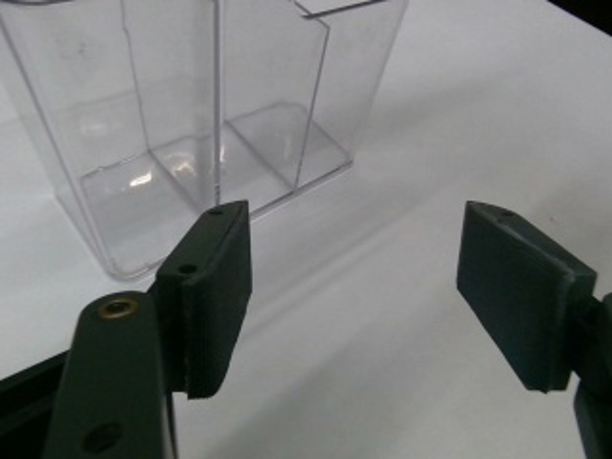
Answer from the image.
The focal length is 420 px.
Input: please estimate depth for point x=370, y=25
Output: 5.8 inches
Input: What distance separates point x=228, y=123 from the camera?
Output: 5.3 inches
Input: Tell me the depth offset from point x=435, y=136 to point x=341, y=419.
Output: -4.1 inches
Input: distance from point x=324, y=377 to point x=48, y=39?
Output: 5.0 inches
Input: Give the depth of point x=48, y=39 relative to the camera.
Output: 3.3 inches
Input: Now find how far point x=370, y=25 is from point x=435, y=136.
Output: 4.4 inches
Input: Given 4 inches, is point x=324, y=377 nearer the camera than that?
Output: no
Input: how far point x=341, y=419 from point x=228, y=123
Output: 4.2 inches
